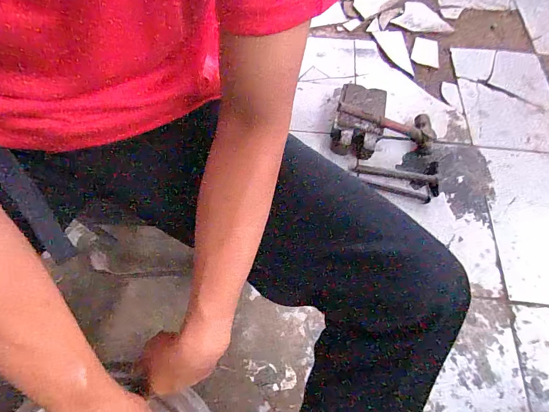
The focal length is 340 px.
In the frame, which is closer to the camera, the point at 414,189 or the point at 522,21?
the point at 414,189

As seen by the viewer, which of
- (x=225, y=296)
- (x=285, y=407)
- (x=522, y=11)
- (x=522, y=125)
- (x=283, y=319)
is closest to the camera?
(x=225, y=296)

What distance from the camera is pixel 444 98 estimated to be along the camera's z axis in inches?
38.80

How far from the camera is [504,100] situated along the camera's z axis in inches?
38.12

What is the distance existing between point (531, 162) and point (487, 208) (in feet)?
0.674

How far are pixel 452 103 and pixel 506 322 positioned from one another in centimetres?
59.6

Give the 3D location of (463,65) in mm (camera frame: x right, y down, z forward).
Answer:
(580, -433, 1065)

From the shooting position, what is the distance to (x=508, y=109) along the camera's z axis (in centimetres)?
95.8

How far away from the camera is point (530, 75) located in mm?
1002

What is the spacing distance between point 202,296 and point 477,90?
101.4 centimetres

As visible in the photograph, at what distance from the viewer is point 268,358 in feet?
2.125

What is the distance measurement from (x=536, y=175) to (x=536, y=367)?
0.462m

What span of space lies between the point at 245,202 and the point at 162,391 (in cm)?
22.8

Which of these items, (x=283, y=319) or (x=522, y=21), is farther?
(x=522, y=21)

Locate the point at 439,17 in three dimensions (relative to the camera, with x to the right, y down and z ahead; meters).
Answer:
(0.536, -0.613, 1.125)

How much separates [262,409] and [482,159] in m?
0.784

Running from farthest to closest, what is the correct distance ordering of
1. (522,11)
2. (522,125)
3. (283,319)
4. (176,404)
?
1. (522,11)
2. (522,125)
3. (283,319)
4. (176,404)

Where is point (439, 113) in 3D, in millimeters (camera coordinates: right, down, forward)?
(449, -253, 944)

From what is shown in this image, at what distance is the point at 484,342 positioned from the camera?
685 millimetres

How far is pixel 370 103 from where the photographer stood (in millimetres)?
888

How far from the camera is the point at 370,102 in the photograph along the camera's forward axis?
0.888 m

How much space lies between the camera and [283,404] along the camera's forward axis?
60.7 cm

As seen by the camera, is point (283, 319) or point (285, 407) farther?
point (283, 319)
